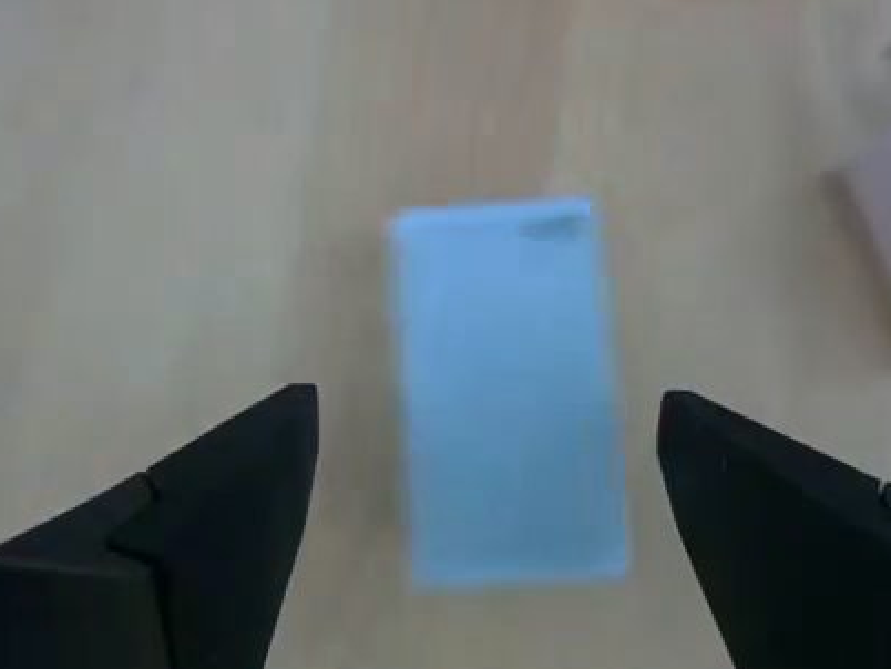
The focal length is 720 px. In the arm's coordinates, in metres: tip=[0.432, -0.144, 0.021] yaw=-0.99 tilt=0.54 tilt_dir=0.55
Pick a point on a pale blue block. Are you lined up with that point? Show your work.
Pale blue block: pixel (510, 386)
Spot straight below the gripper: (480, 418)
Offset right in the picture ≈ 0.006 m
Offset up in the picture ≈ 0.005 m
Picture right, in the arm's axes = (cos(yaw), sin(yaw)) = (cos(-0.99), sin(-0.99)) = (0.549, -0.836)
Picture up, in the arm's axes = (-sin(yaw), cos(yaw)) = (0.836, 0.549)
Move = offset right * picture right + offset up * picture up = 0.006 * (0.549, -0.836) + 0.005 * (0.836, 0.549) = (0.007, -0.002) m
Target = tip + move = (0.432, -0.144) + (0.007, -0.002) = (0.439, -0.146) m
Length of the move = sqrt(0.007^2 + (-0.002)^2) = 0.007 m
Lined up (within 0.02 m)? 0.007 < 0.02, so yes
